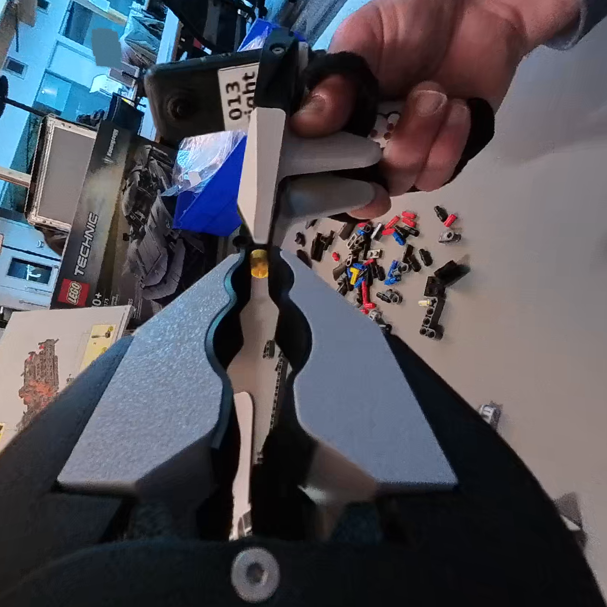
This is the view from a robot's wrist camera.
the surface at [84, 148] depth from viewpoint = 0.874 meters
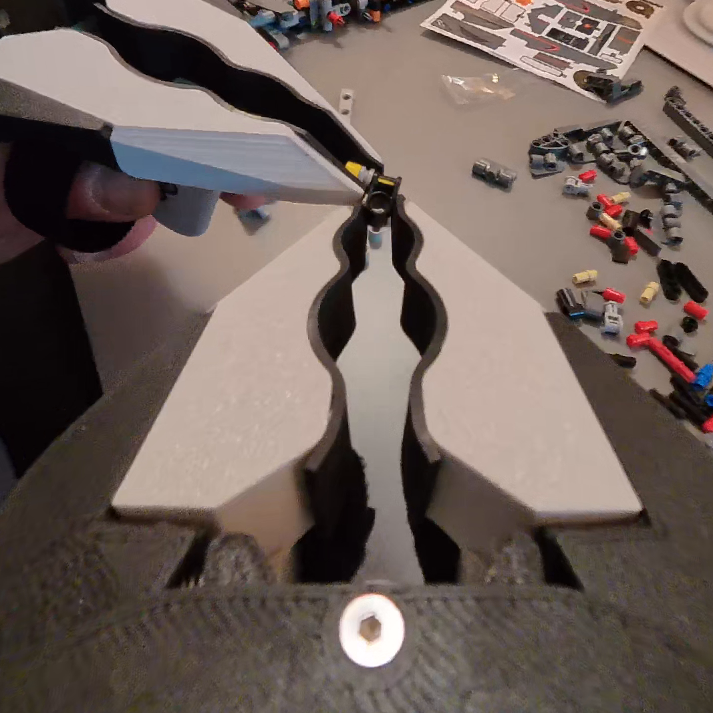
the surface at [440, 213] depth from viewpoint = 0.287 meters
